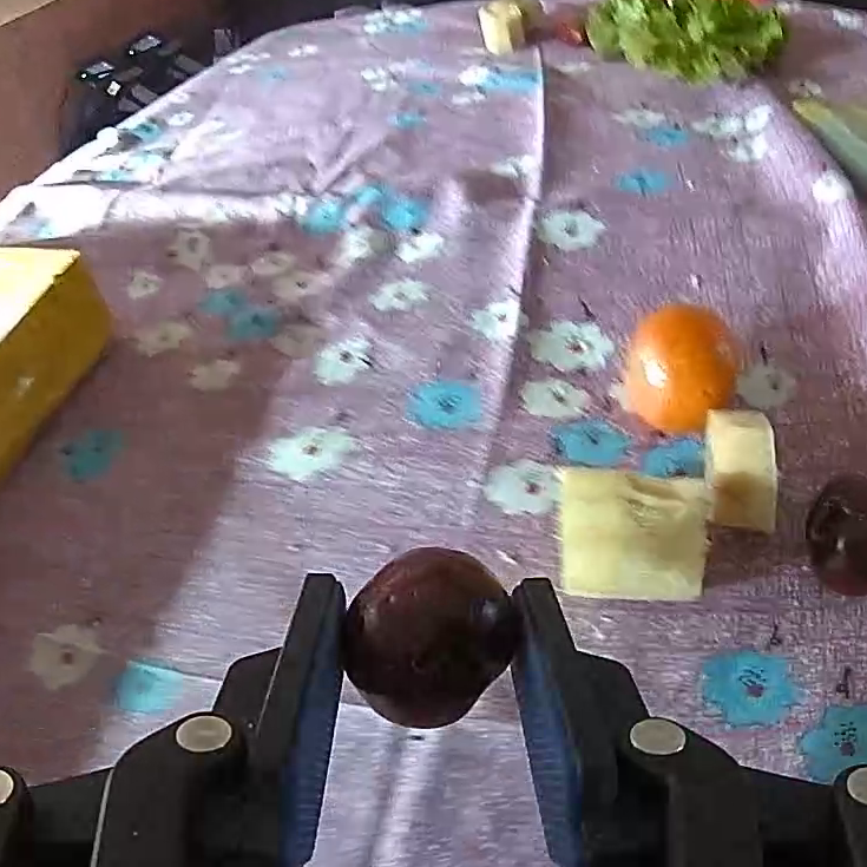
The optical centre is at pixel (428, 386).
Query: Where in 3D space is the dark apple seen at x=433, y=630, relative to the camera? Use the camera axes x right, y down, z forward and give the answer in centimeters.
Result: (0.2, 3.3, 10.5)
